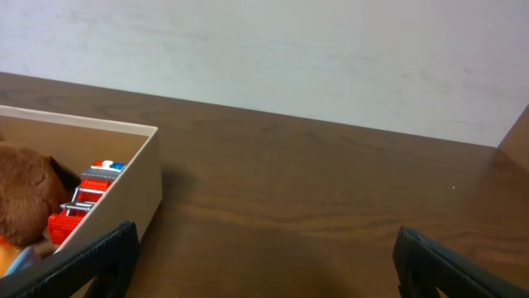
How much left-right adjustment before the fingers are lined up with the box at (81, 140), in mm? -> 198 millimetres to the left
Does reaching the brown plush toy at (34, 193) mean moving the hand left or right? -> left
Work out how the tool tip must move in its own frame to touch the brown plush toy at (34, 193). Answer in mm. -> 198 millimetres to the left, 60 millimetres down and 120 millimetres forward
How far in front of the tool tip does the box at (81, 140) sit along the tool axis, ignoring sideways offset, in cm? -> roughly 19.4 centimetres
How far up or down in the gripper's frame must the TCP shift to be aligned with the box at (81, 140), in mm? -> 42 millimetres down
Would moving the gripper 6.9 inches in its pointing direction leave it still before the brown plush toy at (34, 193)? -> no
